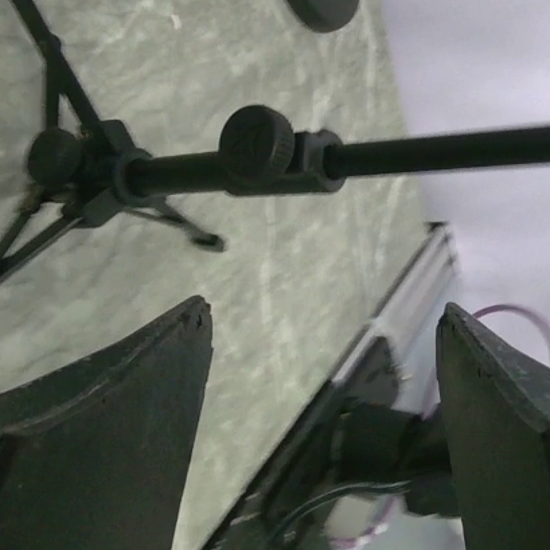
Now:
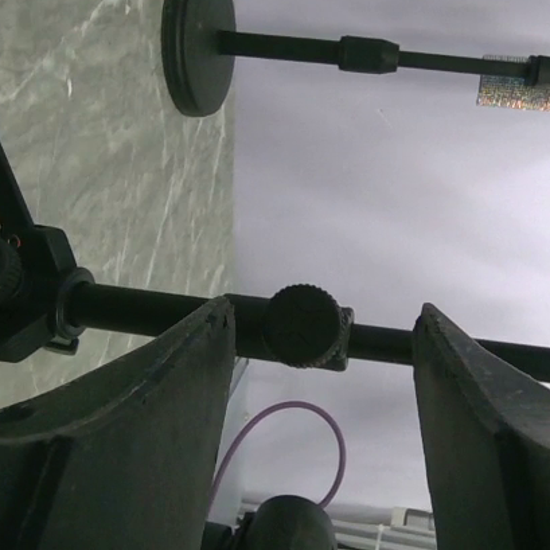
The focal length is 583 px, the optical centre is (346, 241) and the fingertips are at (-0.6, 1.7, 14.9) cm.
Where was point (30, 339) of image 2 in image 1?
[103, 208]
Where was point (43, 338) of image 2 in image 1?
[115, 207]
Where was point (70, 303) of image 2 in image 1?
[128, 177]
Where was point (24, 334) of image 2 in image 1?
[95, 204]
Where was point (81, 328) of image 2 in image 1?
[154, 197]
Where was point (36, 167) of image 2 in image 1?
[157, 94]
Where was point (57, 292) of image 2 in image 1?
[114, 169]
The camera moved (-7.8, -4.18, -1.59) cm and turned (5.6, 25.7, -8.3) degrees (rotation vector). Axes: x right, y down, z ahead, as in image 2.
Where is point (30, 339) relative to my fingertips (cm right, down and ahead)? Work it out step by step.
Same point in image 1: (103, 208)
Lens distortion: small
Corrected for the turn = (103, 208) rotated by (-5.6, -25.7, 8.3) degrees = (-298, 192)
Parallax in x = -298 - 30 = -328 px
Pixels from centre = -298 - 346 = -644 px
Depth = (focal length * move right - pixels from centre * move ahead) / parallax = (583 * (-7.8) - (-644) * (-1.59)) / (-328) = (-4547.4 - 1023.96) / (-328) = -5571.36 / (-328) = 17.0 cm
Right of the camera = (x - centre x) * depth / focal length = (30 - 346) * 17.0 / 583 = -9.2 cm
Down from the camera = (y - centre y) * depth / focal length = (339 - 241) * 17.0 / 583 = 2.9 cm
Offset = (right, down, depth) - fingertips = (-9.2, 2.9, 17.0) - (-0.6, 1.7, 14.9) = (-8.6, 1.2, 2.1) cm
Between the fingers? no
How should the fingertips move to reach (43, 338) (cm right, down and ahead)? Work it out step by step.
Same point in image 1: (115, 207)
Lens distortion: small
Corrected for the turn = (115, 207) rotated by (-5.6, -25.7, 8.3) degrees = (-276, 194)
Parallax in x = -276 - 43 = -319 px
Pixels from centre = -276 - 346 = -622 px
Depth = (focal length * move right - pixels from centre * move ahead) / parallax = (583 * (-7.8) - (-622) * (-1.59)) / (-319) = (-4547.4 - 988.98) / (-319) = -5536.38 / (-319) = 17.4 cm
Right of the camera = (x - centre x) * depth / focal length = (43 - 346) * 17.4 / 583 = -9.0 cm
Down from the camera = (y - centre y) * depth / focal length = (338 - 241) * 17.4 / 583 = 2.9 cm
Offset = (right, down, depth) - fingertips = (-9.0, 2.9, 17.4) - (-0.6, 1.7, 14.9) = (-8.4, 1.2, 2.5) cm
Between the fingers? no
